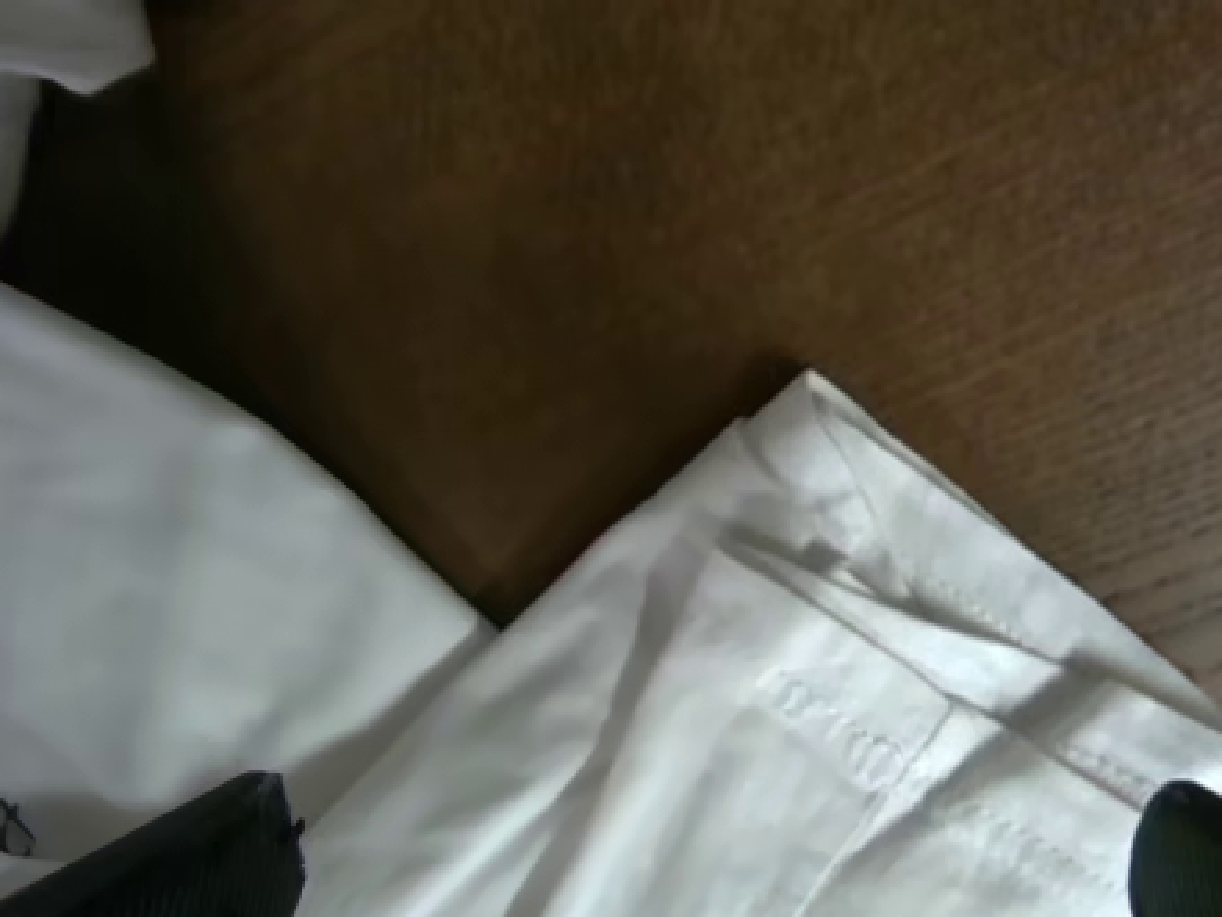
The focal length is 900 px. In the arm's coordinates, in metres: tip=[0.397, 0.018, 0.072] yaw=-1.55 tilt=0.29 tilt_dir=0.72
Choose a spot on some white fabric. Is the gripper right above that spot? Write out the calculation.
White fabric: pixel (109, 566)
Spot straight below the gripper: (796, 595)
Offset right in the image ~ -0.152 m
Offset up in the image ~ -0.003 m
Image right, in the arm's axes = (cos(yaw), sin(yaw)) = (cos(-1.55), sin(-1.55)) = (0.021, -1.000)
Image up, in the arm's axes = (-sin(yaw), cos(yaw)) = (1.000, 0.021)
Move = offset right * image right + offset up * image up = -0.152 * (0.021, -1.000) + (-0.003) * (1.000, 0.021) = (-0.006, 0.152) m
New position = tip + move = (0.397, 0.018) + (-0.006, 0.152) = (0.391, 0.170) m
Length of the move = sqrt((-0.006)**2 + 0.152**2) = 0.152 m
Lined up (within 0.02 m)? 0.152 >= 0.02, so no
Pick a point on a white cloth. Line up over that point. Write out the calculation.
White cloth: pixel (782, 774)
Spot straight below the gripper: (796, 595)
Offset right in the image ~ -0.002 m
Offset up in the image ~ -0.036 m
Image right, in the arm's axes = (cos(yaw), sin(yaw)) = (cos(-1.55), sin(-1.55)) = (0.021, -1.000)
Image up, in the arm's axes = (-sin(yaw), cos(yaw)) = (1.000, 0.021)
Move = offset right * image right + offset up * image up = -0.002 * (0.021, -1.000) + (-0.036) * (1.000, 0.021) = (-0.036, 0.001) m
New position = tip + move = (0.397, 0.018) + (-0.036, 0.001) = (0.361, 0.019) m
Length of the move = sqrt((-0.036)**2 + 0.001**2) = 0.036 m
Already lined up (within 0.02 m)? 0.036 >= 0.02, so no
